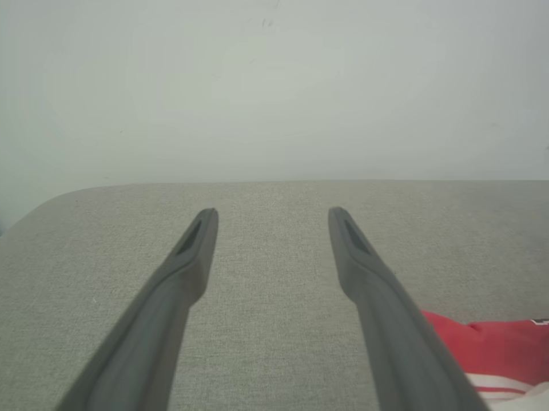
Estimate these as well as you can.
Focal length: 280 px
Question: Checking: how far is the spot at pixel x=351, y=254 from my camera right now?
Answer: 3.1in

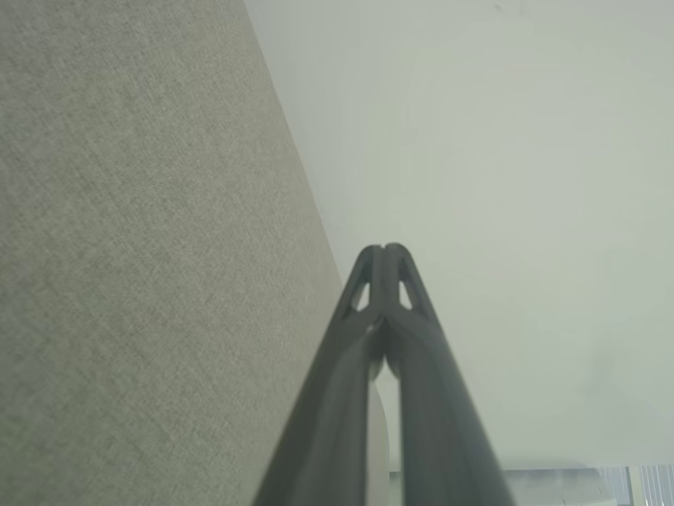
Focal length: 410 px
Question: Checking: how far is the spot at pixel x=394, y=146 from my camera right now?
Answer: 23.8in

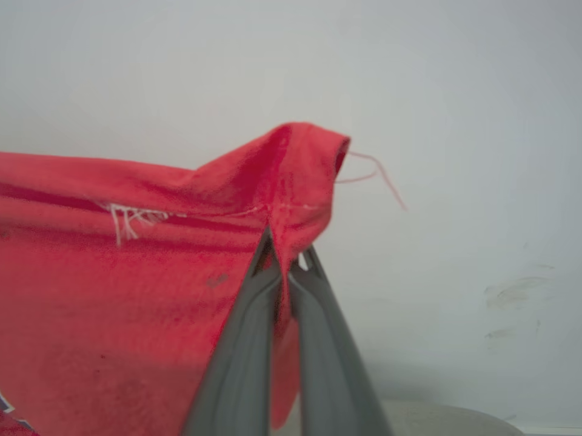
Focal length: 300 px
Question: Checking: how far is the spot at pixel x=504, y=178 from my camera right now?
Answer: 14.2in

